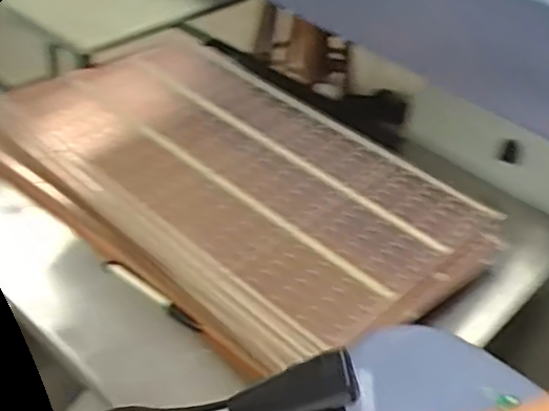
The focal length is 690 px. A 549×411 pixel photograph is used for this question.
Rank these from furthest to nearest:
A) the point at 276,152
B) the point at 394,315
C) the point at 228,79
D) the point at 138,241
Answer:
the point at 228,79, the point at 276,152, the point at 138,241, the point at 394,315

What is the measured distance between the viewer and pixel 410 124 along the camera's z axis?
1043mm

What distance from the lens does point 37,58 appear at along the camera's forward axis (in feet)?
3.703

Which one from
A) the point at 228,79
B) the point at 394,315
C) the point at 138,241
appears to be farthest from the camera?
the point at 228,79

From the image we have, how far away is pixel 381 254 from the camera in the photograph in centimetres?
78.7

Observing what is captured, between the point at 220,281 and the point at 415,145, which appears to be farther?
the point at 415,145

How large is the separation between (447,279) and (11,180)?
0.543m

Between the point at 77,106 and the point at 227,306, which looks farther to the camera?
the point at 77,106

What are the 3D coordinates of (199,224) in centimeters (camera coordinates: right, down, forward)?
(-8.5, 2.2, 78.8)

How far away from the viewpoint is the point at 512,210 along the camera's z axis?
1.007 m

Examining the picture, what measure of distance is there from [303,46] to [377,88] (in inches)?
10.67

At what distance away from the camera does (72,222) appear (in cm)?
81.6

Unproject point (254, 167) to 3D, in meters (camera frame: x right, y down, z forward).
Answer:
(-0.025, -0.049, 0.886)

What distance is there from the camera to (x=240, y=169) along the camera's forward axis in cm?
87.8

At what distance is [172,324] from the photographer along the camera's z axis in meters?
0.743

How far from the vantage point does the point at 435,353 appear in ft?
2.022

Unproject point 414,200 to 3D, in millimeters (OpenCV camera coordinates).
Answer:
(173, -6, 859)

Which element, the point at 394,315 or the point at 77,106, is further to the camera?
the point at 77,106

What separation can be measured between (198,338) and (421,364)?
0.234 metres

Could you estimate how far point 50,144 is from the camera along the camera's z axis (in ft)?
2.892

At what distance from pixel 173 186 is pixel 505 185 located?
47.6cm

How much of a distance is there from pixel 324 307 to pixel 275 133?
0.312 m

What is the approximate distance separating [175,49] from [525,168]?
555mm
